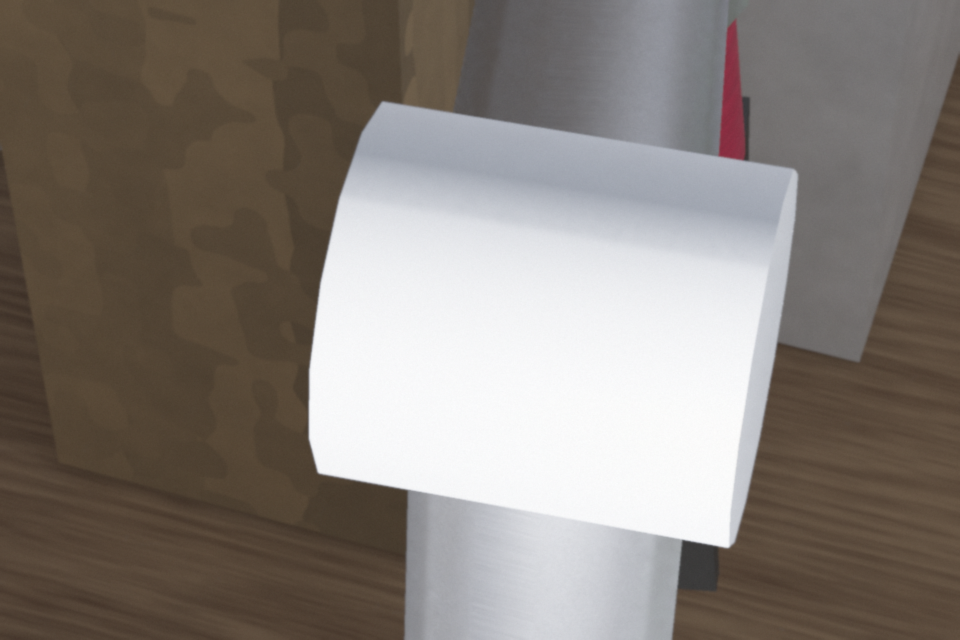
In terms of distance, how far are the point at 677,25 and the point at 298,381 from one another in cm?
141.6

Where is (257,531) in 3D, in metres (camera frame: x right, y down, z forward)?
(-0.150, 0.143, 2.138)

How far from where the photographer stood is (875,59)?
6.540ft

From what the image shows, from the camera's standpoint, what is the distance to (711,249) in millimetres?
524

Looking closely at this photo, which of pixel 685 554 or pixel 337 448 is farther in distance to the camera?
pixel 685 554

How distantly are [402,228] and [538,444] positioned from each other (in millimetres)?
43

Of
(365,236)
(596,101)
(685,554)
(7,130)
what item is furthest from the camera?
(7,130)

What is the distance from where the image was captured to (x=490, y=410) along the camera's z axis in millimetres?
528

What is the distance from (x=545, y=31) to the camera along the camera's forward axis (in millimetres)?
592

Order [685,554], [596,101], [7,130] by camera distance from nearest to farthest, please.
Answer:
1. [596,101]
2. [685,554]
3. [7,130]

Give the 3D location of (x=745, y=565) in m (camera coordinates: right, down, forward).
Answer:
(0.178, 0.164, 2.118)

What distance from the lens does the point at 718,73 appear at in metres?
0.619

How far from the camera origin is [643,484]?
0.531 m

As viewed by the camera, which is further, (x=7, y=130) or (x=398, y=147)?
(x=7, y=130)

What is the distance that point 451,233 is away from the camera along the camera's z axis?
0.528 m

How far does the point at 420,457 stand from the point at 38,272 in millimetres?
1497

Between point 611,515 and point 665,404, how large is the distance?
3.0 centimetres

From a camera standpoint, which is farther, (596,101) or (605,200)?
(596,101)

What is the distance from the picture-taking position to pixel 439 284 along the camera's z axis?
1.726ft

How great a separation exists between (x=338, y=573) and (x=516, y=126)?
1.583 meters

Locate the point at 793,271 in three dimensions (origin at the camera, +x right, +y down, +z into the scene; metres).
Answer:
(0.215, -0.033, 2.172)

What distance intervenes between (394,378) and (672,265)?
50 mm

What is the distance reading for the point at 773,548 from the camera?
2.126 meters
